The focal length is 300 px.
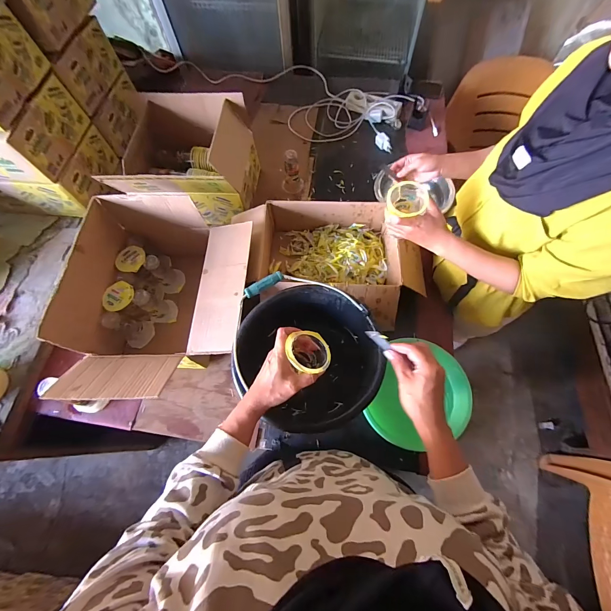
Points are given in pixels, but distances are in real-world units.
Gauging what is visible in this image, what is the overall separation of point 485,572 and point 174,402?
683 mm

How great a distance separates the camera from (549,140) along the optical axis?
472 millimetres

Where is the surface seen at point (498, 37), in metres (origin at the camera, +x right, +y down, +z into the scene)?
(0.874, -1.218, 1.349)

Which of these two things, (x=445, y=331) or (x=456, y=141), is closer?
(x=445, y=331)

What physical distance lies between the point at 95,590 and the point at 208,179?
712 mm

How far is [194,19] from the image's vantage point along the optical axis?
117.0 centimetres

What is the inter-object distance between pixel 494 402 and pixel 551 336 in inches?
16.75

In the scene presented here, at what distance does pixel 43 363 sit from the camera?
76.3 centimetres

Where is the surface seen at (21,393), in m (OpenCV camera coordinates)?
(-0.686, 0.213, 0.717)

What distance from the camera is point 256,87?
1.176 meters

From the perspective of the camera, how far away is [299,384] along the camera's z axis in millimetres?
446

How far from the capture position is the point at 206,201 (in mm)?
847

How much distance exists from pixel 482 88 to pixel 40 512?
2435 mm

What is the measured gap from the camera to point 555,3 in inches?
53.45

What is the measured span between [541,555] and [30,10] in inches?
93.56

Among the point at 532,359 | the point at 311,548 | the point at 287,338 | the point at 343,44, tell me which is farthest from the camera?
the point at 532,359

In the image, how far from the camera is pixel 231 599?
19.2 centimetres

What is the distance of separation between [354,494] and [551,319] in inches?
62.36

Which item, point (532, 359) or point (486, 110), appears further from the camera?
point (532, 359)

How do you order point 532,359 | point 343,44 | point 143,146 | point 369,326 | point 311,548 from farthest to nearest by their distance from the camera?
1. point 532,359
2. point 343,44
3. point 143,146
4. point 369,326
5. point 311,548

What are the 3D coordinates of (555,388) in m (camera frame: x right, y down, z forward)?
(1.196, 0.399, 1.425)

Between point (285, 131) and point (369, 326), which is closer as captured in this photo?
point (369, 326)

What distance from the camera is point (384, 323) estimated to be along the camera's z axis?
2.407ft
